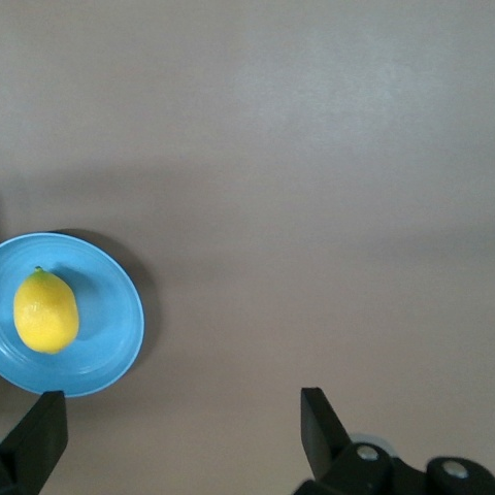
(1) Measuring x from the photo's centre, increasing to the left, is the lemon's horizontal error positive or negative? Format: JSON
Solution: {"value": "positive"}
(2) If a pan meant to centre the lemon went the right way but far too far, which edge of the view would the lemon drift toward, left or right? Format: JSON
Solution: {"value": "right"}
